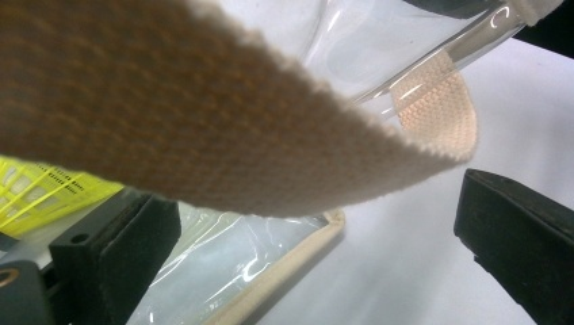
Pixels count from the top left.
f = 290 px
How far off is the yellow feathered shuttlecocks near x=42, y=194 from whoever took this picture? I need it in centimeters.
approximately 13.1 centimeters

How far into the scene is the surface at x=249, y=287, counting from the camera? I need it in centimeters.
approximately 13.1 centimeters

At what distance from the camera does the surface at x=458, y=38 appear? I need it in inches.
approximately 4.3 inches

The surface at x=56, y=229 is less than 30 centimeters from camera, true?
yes

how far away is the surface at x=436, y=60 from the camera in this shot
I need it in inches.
approximately 4.4 inches

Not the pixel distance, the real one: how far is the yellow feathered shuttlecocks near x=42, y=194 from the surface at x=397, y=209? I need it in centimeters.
approximately 19.2 centimeters

